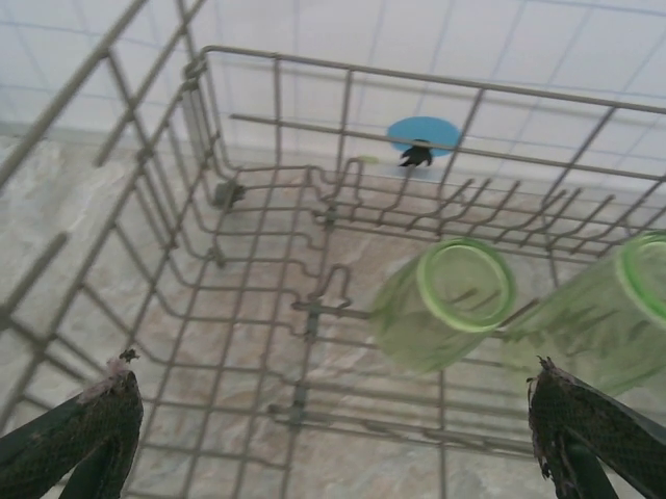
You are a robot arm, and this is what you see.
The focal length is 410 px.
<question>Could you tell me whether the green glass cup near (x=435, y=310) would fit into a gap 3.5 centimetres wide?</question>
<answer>no</answer>
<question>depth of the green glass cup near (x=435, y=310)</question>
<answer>I'd estimate 24.6 centimetres.</answer>
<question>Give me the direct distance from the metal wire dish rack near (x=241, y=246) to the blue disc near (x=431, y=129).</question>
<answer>That's roughly 26.3 centimetres.</answer>
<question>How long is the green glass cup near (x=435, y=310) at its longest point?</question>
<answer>Around 10.8 centimetres, longest side.</answer>
